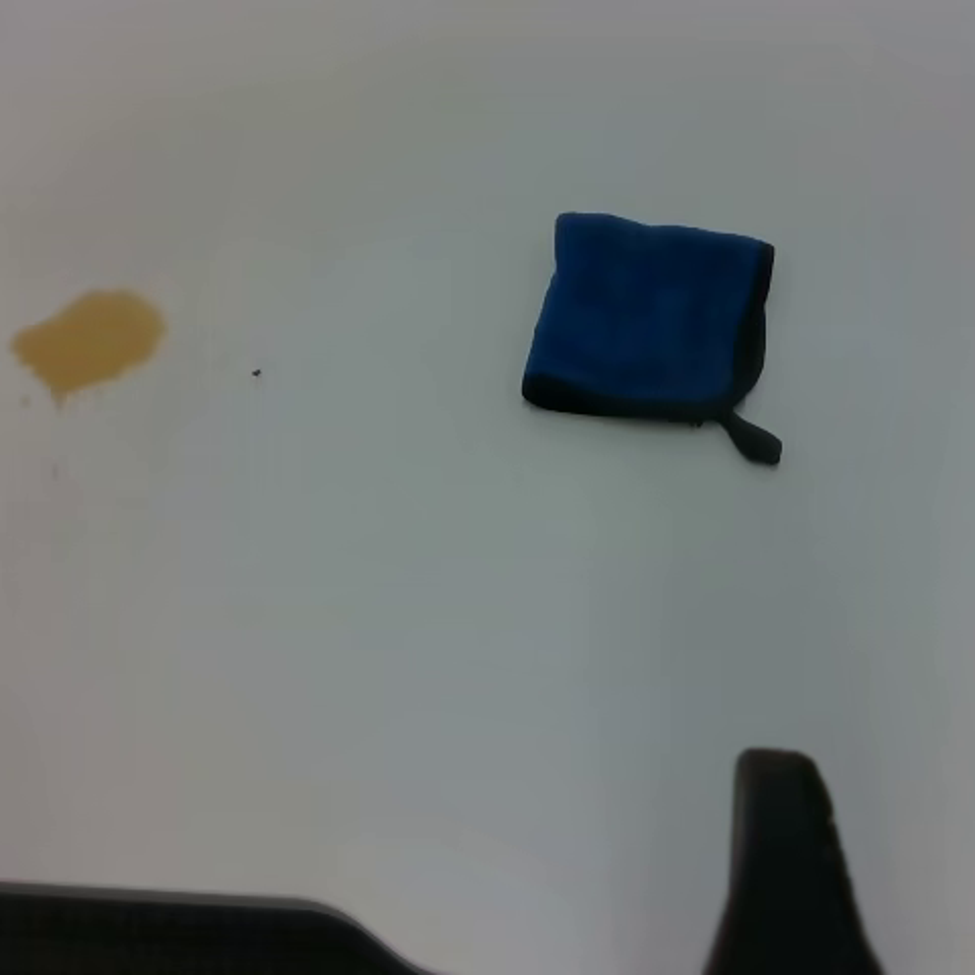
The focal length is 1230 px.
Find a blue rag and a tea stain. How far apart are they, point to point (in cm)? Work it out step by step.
Blue rag: pixel (651, 317), depth ≈ 59.0 cm
Tea stain: pixel (90, 338), depth ≈ 60.4 cm
Difference in the image plane ≈ 27.1 cm
Depth difference = 60.4 − 59.0 = 1.4 cm
Distance = √(difference in the image plane² + depth difference²) = √(27.1² + 1.4²) = 27.1 cm
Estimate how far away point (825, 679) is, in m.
0.50
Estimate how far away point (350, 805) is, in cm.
47.9
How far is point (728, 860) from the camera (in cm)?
46.7
